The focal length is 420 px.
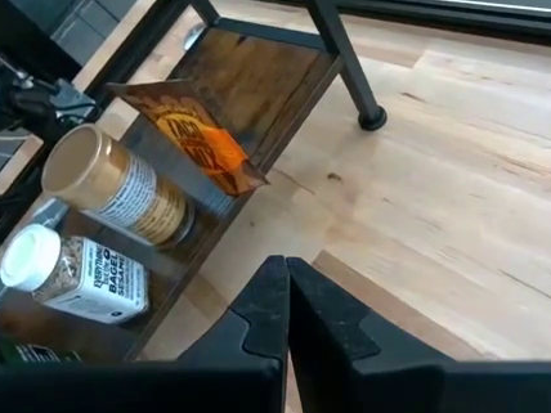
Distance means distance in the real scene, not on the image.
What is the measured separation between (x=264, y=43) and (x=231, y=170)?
174mm

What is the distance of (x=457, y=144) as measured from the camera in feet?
1.338

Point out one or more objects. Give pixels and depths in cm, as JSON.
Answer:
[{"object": "orange pouch", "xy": [192, 137], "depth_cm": 29.4}]

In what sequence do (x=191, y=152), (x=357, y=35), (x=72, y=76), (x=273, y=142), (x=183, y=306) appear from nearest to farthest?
(x=191, y=152), (x=273, y=142), (x=183, y=306), (x=357, y=35), (x=72, y=76)

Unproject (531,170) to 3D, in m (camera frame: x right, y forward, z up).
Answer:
(0.216, 0.368, 0.031)

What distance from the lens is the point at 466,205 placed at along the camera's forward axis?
0.380 meters

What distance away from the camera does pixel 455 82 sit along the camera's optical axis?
43.7cm

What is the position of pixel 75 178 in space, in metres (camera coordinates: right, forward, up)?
(-0.136, 0.273, 0.019)

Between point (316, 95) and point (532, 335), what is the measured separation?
0.249m

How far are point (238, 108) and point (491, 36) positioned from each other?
0.273m

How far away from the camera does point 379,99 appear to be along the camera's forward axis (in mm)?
470

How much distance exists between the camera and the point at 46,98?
0.665 meters

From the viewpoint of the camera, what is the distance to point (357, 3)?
20.97 inches

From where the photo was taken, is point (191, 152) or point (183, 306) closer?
point (191, 152)

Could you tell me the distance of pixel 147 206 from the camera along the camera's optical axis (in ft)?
1.024

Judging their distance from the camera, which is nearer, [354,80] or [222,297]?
[354,80]

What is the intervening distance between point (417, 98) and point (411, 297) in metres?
0.212

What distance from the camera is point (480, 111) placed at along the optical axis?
41.2cm
